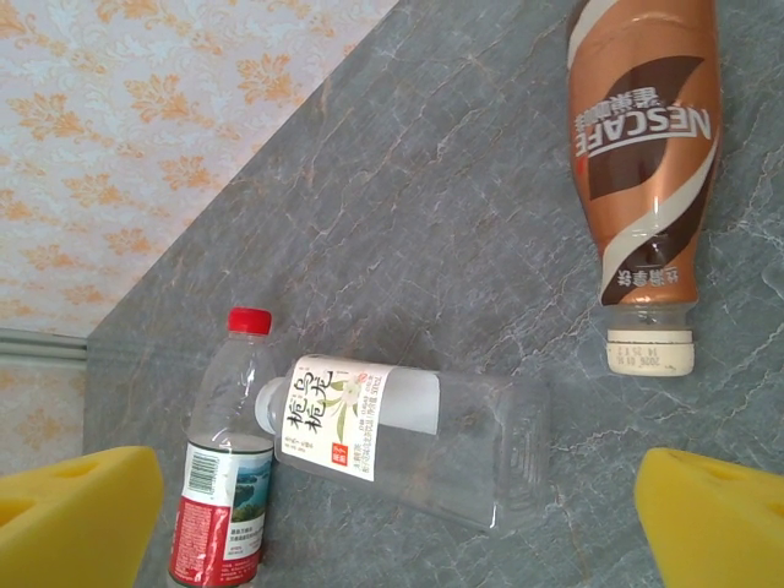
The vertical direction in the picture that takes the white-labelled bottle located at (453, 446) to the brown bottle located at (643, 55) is up.
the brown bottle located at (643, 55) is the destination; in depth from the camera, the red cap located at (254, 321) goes closer
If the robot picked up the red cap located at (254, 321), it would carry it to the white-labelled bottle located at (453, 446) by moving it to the right in the frame.
